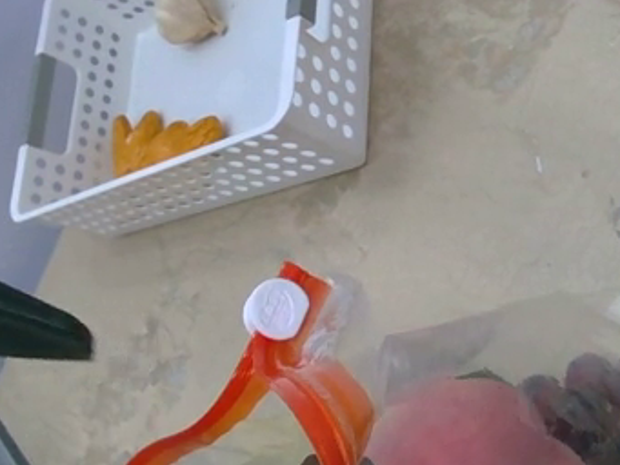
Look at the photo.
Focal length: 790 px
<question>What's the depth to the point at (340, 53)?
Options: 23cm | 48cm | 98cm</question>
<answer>48cm</answer>
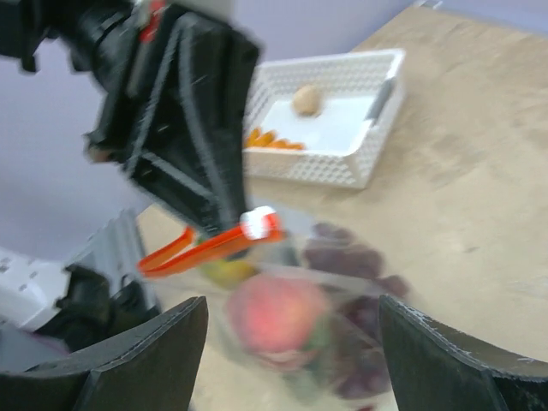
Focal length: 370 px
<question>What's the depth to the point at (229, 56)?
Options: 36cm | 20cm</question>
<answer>20cm</answer>
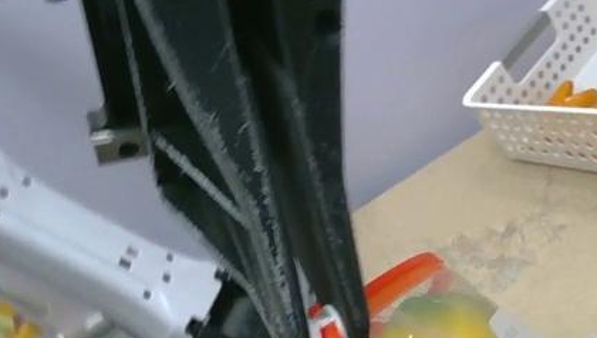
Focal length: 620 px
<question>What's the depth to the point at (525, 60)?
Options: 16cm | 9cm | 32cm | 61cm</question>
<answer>61cm</answer>
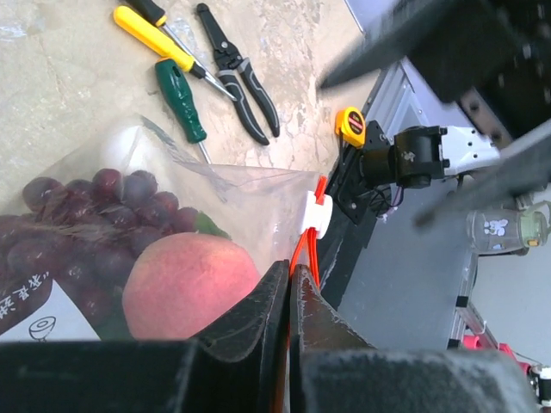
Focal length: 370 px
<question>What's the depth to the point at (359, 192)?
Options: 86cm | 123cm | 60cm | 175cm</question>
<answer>60cm</answer>
